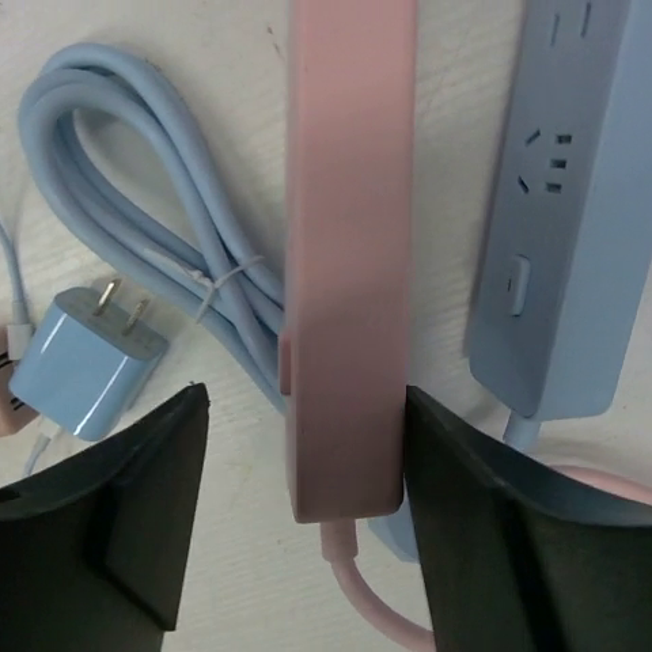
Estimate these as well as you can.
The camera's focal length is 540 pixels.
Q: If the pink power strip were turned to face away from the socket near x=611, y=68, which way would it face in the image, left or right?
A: left
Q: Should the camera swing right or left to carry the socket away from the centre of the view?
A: left
